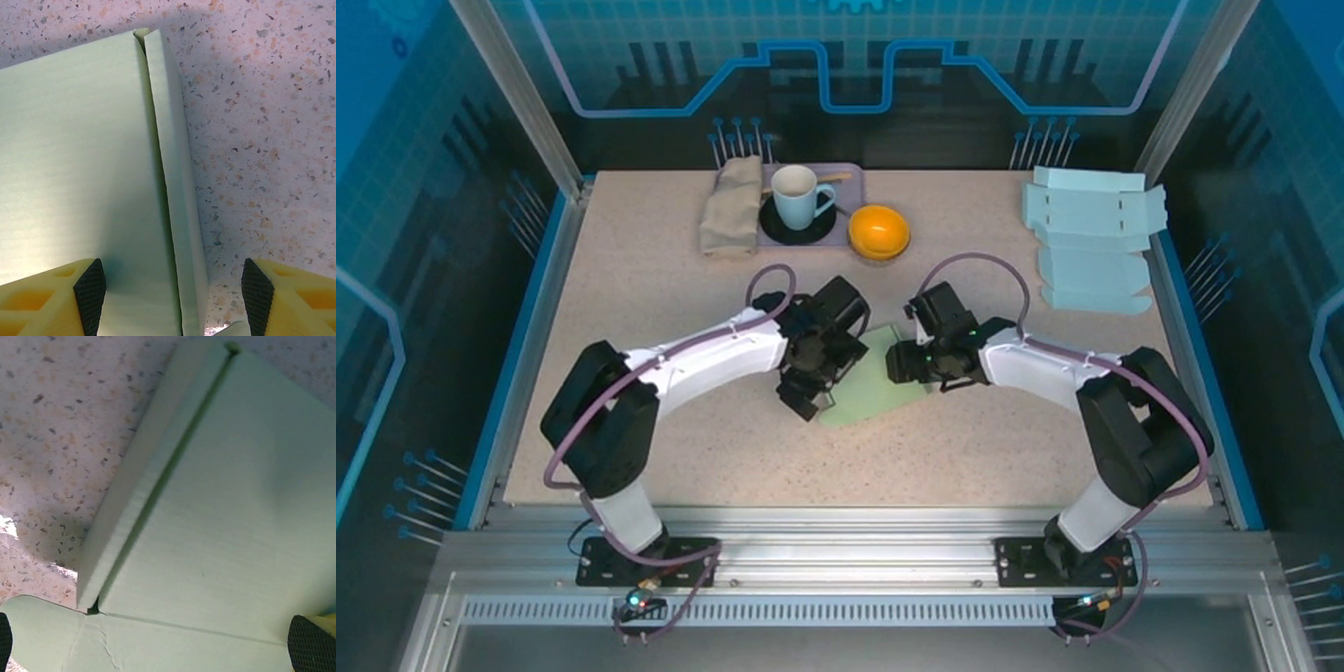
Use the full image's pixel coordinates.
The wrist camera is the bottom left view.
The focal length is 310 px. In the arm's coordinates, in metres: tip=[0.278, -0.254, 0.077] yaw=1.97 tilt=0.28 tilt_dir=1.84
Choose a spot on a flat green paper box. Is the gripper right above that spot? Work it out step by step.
Flat green paper box: at (248, 510)
Spot straight below the gripper: (129, 573)
Gap right in the image ~ 0.047 m
Gap up in the image ~ 0.020 m
Image right, in the arm's axes = (cos(yaw), sin(yaw)) = (cos(1.97), sin(1.97)) = (-0.389, 0.921)
Image up, in the arm's axes = (-sin(yaw), cos(yaw)) = (-0.921, -0.389)
Move = gap right * image right + gap up * image up = 0.047 * (-0.389, 0.921) + 0.020 * (-0.921, -0.389) = (-0.037, 0.036) m
New position = tip + move = (0.278, -0.254) + (-0.037, 0.036) = (0.241, -0.218) m
Distance to move = sqrt((-0.037)**2 + 0.036**2) = 0.052 m
Lined up (within 0.02 m)? 0.052 >= 0.02, so no
